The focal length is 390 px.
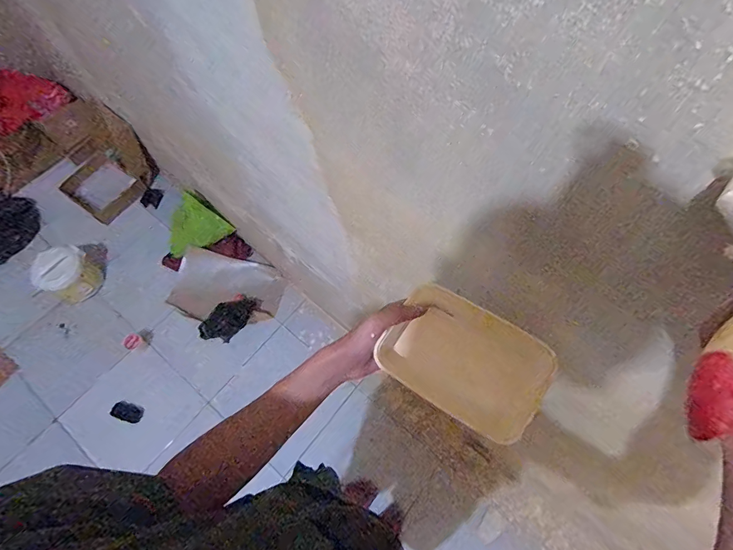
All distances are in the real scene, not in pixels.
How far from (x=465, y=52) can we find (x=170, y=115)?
4.487 ft

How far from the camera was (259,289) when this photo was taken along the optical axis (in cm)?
169.1

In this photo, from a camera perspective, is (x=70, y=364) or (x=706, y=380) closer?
(x=706, y=380)

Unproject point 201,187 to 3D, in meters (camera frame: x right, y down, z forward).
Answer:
(-0.673, -0.358, 1.597)

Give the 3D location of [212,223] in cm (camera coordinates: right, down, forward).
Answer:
(-63.7, -21.3, 162.1)

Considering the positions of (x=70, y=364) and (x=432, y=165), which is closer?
(x=432, y=165)

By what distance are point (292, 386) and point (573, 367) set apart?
0.409 m

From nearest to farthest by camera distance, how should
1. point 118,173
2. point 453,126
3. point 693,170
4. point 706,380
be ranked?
point 706,380 → point 693,170 → point 453,126 → point 118,173

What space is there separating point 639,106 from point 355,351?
33.6 cm

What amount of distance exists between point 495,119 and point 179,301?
163.2 centimetres

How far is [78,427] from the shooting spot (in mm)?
1546

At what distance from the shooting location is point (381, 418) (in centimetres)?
145.7

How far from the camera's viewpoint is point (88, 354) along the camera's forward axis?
65.15 inches

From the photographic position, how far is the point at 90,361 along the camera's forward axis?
1643mm

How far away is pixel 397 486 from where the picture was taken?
1371 mm

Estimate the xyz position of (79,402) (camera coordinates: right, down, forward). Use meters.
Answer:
(-1.142, 0.509, 1.559)

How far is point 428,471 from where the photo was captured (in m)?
1.372

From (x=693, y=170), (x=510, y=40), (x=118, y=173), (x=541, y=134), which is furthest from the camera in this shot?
(x=118, y=173)

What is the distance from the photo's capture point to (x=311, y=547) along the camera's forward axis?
0.437 m

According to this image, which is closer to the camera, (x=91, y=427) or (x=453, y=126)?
(x=453, y=126)

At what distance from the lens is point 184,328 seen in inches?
65.25

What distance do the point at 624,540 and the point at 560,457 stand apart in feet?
0.842

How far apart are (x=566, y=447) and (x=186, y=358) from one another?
1462mm
